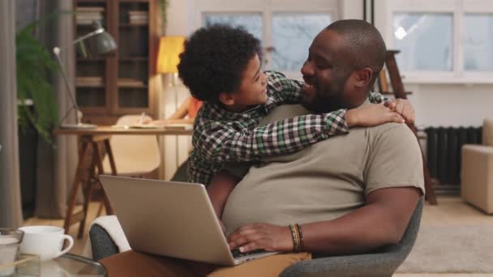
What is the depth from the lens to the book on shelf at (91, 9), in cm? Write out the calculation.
Edge pixels: (75, 9), (104, 9)
Physical span parallel to the image plane: about 26.0 cm
Span in pixels = 104 - 75 = 29 px
Focal length: about 640 px
Distance = focal length * physical span / span in pixels = 640 * 26.0 / 29 = 573.8 cm
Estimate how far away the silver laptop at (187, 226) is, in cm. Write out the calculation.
Edge pixels: (99, 176), (276, 253)
Physical span parallel to the image plane: about 39.6 cm
Span in pixels = sqrt((276 - 99)^2 + (253 - 176)^2) = 193 px
Distance = focal length * physical span / span in pixels = 640 * 39.6 / 193 = 131.3 cm
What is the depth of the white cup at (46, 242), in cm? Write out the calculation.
Edge pixels: (21, 242), (74, 242)
Physical span parallel to the image plane: about 9.9 cm
Span in pixels = 74 - 21 = 53 px
Distance = focal length * physical span / span in pixels = 640 * 9.9 / 53 = 119.5 cm
